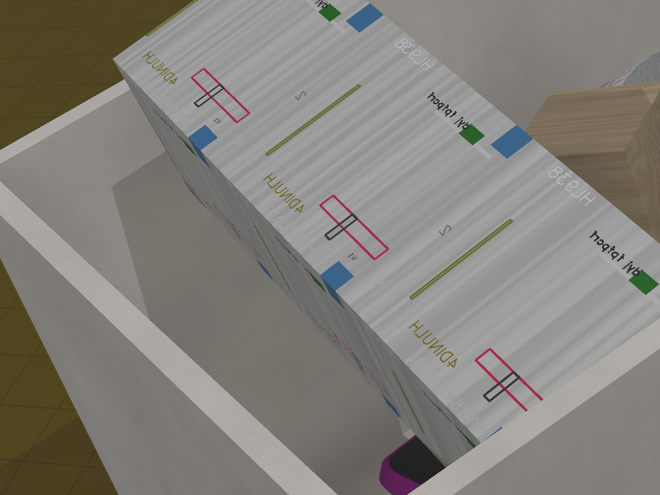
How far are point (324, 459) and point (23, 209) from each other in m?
0.220

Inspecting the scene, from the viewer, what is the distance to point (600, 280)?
0.448 metres

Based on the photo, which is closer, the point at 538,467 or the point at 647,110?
the point at 538,467

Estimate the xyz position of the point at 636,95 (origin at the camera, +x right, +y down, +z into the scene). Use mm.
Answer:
(102, -51, 566)

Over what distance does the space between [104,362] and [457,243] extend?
138 millimetres

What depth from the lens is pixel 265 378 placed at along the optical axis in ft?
2.279

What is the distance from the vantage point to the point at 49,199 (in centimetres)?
60.8

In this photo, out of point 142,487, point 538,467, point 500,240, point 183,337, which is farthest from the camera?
point 183,337

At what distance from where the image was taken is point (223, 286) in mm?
665

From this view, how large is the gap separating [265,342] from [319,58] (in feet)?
0.620

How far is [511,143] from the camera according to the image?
1.589 feet

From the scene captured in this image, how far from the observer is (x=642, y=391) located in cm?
42.8

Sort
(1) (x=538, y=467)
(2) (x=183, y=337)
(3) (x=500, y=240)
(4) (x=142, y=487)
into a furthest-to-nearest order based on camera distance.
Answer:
(2) (x=183, y=337)
(4) (x=142, y=487)
(3) (x=500, y=240)
(1) (x=538, y=467)

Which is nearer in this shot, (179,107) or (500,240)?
(500,240)

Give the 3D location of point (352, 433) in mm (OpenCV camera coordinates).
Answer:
(10, 80, 733)

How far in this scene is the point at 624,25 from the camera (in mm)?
726

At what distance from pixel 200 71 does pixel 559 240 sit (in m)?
0.142

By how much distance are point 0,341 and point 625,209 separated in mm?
442

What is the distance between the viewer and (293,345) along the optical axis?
0.696 metres

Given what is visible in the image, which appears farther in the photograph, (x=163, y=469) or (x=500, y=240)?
(x=163, y=469)

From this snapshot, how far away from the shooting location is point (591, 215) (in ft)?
1.513

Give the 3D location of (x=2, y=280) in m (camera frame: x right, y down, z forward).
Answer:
(-0.182, 0.019, 0.941)

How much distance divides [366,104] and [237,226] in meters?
0.076
